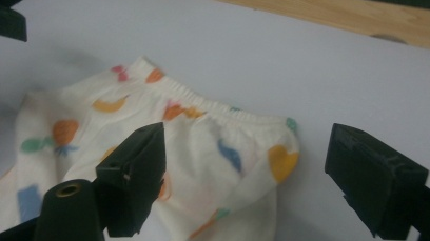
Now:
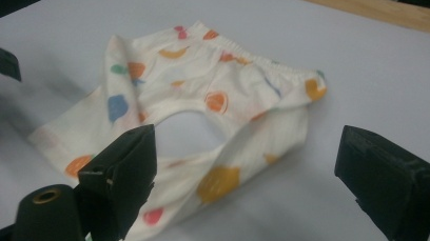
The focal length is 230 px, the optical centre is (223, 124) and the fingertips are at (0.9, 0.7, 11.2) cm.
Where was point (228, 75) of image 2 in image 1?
[172, 141]
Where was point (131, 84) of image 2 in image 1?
[52, 160]
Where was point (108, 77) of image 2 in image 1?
[18, 159]
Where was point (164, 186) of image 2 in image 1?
out of view
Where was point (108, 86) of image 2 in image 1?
[17, 173]
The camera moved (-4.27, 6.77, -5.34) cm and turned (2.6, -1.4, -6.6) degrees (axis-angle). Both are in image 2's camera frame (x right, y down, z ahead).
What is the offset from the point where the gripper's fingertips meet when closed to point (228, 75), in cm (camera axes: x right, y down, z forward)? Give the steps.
Match in image 1: (172, 141)
Lens distortion: small
With the camera's turn undone = (172, 141) rotated by (-2.6, 1.4, 6.6) degrees = (175, 146)
Shift in y = 146 - 75 = 71 px
Pixels from centre = 146 - 124 = 22 px
Depth = (focal length * move down - pixels from centre * move ahead) / shift = (230 * 6.77 - 22 * (-5.34)) / 71 = (1557.1 - (-117.48)) / 71 = 1674.58 / 71 = 23.6 cm
Right of the camera = (x - centre x) * depth / focal length = (228 - 223) * 23.6 / 230 = 0.5 cm
Down from the camera = (y - centre y) * depth / focal length = (75 - 124) * 23.6 / 230 = -5.0 cm
From the fingertips = (right, down, depth) - fingertips = (0.5, -5.0, 23.6) - (0.9, 0.7, 11.2) = (-0.4, -5.7, 12.4) cm
Would the fingertips close on that exact spot? no
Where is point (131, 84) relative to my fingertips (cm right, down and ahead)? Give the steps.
Match in image 1: (52, 160)
Lens distortion: small
With the camera's turn undone = (52, 160) rotated by (-2.6, 1.4, 6.6) degrees = (56, 151)
Shift in x = 56 - 131 = -75 px
Pixels from centre = 56 - 223 = -167 px
Depth = (focal length * move right - pixels from centre * move ahead) / shift = (230 * (-4.27) - (-167) * (-5.34)) / (-75) = (-982.1 - 891.78) / (-75) = -1873.88 / (-75) = 25.0 cm
Right of the camera = (x - centre x) * depth / focal length = (131 - 223) * 25.0 / 230 = -10.0 cm
Down from the camera = (y - centre y) * depth / focal length = (84 - 124) * 25.0 / 230 = -4.3 cm
From the fingertips = (right, down, depth) - fingertips = (-10.0, -4.3, 25.0) - (0.9, 0.7, 11.2) = (-10.9, -5.0, 13.8) cm
Would the fingertips close on that exact spot? no
